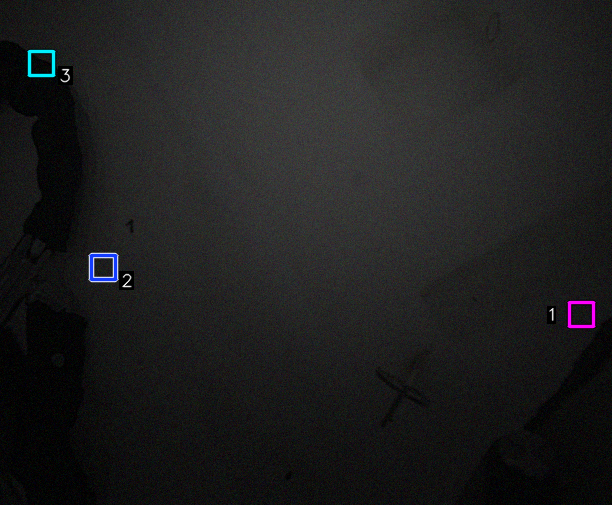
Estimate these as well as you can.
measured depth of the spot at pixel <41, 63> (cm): 28
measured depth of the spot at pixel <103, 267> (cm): 27
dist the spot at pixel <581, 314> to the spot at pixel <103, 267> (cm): 22
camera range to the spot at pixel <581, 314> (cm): 18
